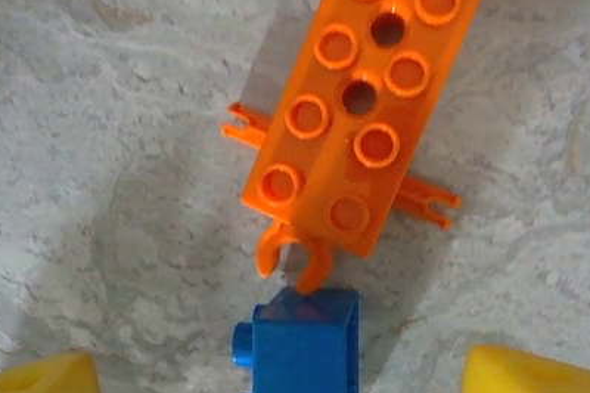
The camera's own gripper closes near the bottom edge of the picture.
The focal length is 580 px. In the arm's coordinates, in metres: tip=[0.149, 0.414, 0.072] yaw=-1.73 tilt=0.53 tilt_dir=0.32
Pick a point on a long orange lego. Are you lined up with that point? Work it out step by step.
Long orange lego: at (400, 28)
Going straight down, the gripper lands at: (310, 341)
Gap right in the image ≈ 0.018 m
Gap up in the image ≈ 0.065 m
Image right, in the arm's axes = (cos(yaw), sin(yaw)) = (cos(-1.73), sin(-1.73)) = (-0.159, -0.987)
Image up, in the arm's axes = (-sin(yaw), cos(yaw)) = (0.987, -0.159)
Move = gap right × image right + gap up × image up = 0.018 × (-0.159, -0.987) + 0.065 × (0.987, -0.159) = (0.061, -0.028) m
New position = tip + move = (0.149, 0.414) + (0.061, -0.028) = (0.210, 0.386) m
Distance to move = √(0.061² + (-0.028)²) = 0.067 m
Lined up (within 0.02 m)? 0.067 ≥ 0.02, so no
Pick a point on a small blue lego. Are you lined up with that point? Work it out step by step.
Small blue lego: at (300, 386)
Going straight down, the gripper lands at: (310, 341)
Gap right in the image ≈ -0.003 m
Gap up in the image ≈ -0.010 m
Image right, in the arm's axes = (cos(yaw), sin(yaw)) = (cos(-1.73), sin(-1.73)) = (-0.159, -0.987)
Image up, in the arm's axes = (-sin(yaw), cos(yaw)) = (0.987, -0.159)
Move = gap right × image right + gap up × image up = -0.003 × (-0.159, -0.987) + (-0.010) × (0.987, -0.159) = (-0.009, 0.005) m
New position = tip + move = (0.149, 0.414) + (-0.009, 0.005) = (0.140, 0.419) m
Distance to move = √((-0.009)² + 0.005²) = 0.010 m
Lined up (within 0.02 m)? 0.010 < 0.02, so yes
